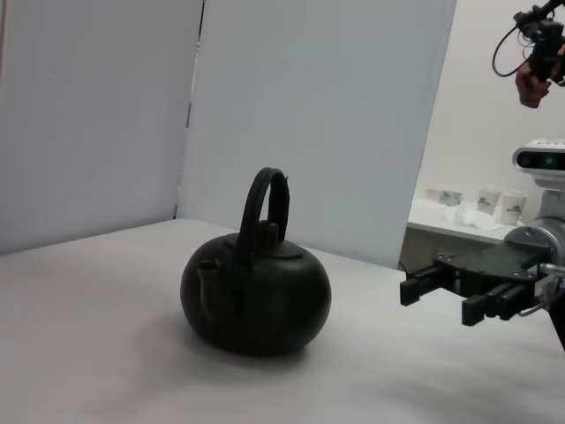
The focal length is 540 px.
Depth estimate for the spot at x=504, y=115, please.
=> 239cm
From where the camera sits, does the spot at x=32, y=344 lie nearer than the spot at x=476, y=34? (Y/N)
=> Y
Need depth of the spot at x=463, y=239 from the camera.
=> 178cm
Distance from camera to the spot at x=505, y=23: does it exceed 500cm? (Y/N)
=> N
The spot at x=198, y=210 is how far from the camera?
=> 98cm
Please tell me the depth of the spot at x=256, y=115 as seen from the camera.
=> 92cm
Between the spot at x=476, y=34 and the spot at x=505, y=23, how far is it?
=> 12cm
